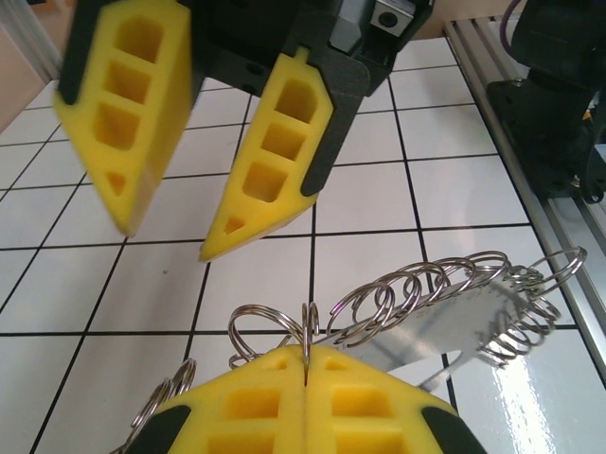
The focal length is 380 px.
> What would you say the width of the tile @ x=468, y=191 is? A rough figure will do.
9 cm
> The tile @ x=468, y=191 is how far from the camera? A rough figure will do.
37 cm
